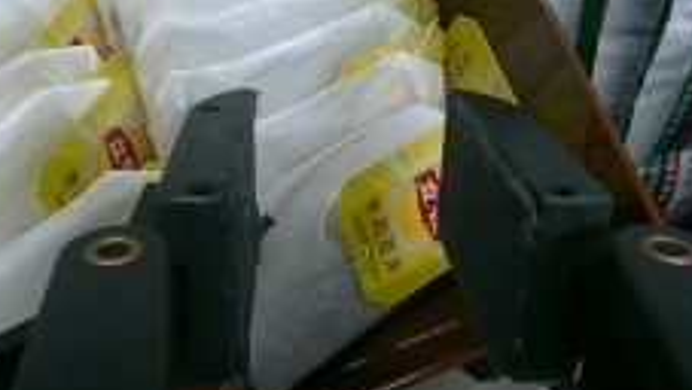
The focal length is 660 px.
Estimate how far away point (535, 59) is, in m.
0.114
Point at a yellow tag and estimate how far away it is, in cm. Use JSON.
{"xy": [388, 205], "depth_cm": 11.4}
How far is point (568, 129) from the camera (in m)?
0.111
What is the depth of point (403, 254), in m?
0.111
